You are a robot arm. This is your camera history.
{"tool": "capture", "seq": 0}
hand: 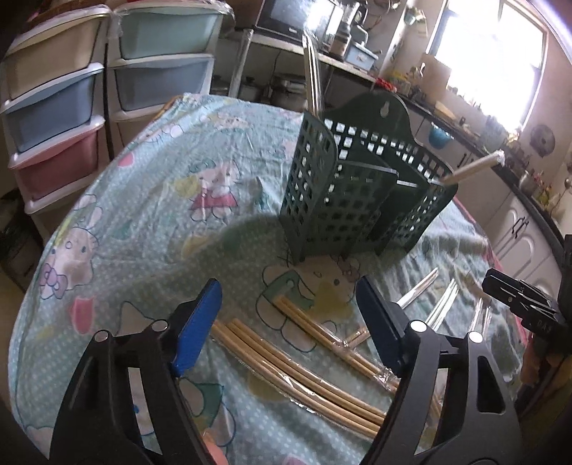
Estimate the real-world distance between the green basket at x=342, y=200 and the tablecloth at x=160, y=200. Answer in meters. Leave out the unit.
0.185
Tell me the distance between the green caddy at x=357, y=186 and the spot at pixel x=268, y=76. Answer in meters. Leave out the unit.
1.214
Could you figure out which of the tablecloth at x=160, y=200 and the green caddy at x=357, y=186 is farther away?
tablecloth
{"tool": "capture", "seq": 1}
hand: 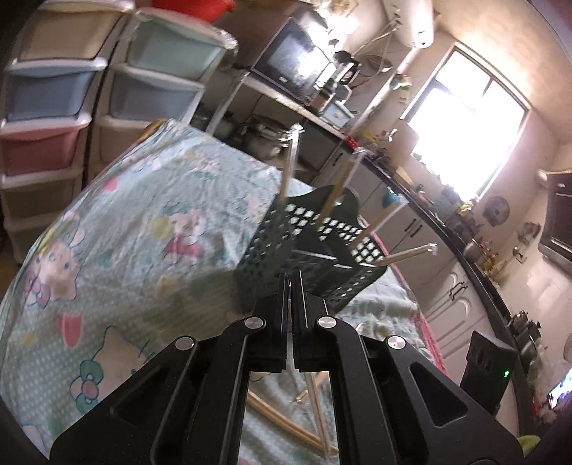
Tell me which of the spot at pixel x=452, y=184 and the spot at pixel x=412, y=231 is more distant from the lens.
spot at pixel x=452, y=184
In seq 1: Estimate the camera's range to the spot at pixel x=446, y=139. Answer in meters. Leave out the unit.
1.635
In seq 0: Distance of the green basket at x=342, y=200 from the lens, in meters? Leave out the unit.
0.164
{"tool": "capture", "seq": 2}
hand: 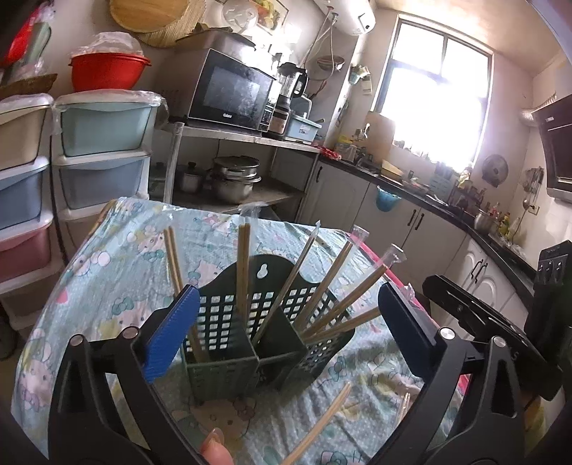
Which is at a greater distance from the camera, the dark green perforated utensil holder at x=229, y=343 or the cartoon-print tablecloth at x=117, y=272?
cartoon-print tablecloth
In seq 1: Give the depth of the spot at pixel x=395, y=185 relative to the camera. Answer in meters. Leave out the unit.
1.436
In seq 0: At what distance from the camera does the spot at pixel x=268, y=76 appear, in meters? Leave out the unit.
1.036
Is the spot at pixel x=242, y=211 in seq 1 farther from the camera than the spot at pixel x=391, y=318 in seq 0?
Yes.
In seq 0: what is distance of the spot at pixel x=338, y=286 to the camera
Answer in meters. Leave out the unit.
0.195
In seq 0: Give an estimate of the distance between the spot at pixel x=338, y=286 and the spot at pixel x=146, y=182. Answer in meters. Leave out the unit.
0.241
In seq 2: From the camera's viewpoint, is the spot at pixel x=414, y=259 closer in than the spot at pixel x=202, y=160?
No.
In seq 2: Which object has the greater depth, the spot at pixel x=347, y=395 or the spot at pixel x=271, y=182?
spot at pixel x=271, y=182
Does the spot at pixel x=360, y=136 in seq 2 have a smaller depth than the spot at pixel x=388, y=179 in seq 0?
No.
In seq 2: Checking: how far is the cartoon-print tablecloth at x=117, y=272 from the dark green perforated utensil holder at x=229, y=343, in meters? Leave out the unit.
0.239
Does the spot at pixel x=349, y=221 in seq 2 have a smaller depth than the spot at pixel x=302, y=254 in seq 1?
No.
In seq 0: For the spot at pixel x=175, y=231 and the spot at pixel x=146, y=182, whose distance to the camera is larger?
spot at pixel x=146, y=182
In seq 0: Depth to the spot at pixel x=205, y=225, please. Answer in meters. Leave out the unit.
0.206
